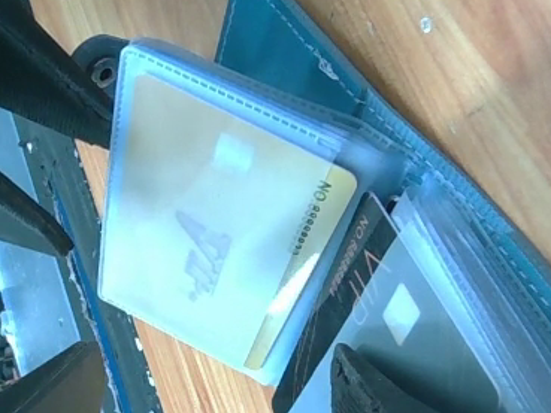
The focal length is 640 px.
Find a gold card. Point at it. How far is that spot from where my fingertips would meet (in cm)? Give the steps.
Where the fingertips would meet: pixel (210, 356), depth ≈ 14.9 cm
Gold card: pixel (226, 207), depth ≈ 15.4 cm
Ahead = object depth − fingertip depth = 15.4 − 14.9 = 0.5 cm
Right of the fingertips ≈ 0.4 cm
Down from the fingertips ≈ -3.5 cm
Straight-line distance = √(ahead² + right² + down²) = √(0.5² + 0.4² + (-3.5)²) = 3.6 cm
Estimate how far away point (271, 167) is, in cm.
14.2
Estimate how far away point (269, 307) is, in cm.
16.9
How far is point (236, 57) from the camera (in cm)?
17.5
